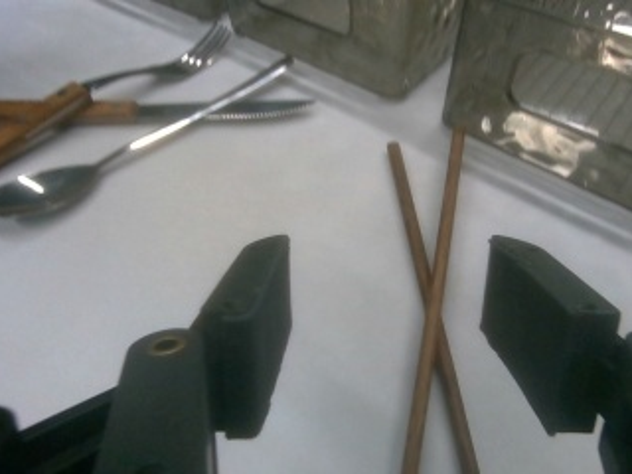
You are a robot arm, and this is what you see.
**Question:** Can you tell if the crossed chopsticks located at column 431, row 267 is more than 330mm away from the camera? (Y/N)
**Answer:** N

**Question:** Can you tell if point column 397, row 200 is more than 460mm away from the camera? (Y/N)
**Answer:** N

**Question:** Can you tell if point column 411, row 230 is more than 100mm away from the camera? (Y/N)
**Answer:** Y

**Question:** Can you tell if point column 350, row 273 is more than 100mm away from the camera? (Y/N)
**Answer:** Y

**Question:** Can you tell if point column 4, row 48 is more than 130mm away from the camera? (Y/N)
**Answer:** Y

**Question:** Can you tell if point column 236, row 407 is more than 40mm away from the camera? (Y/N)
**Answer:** Y

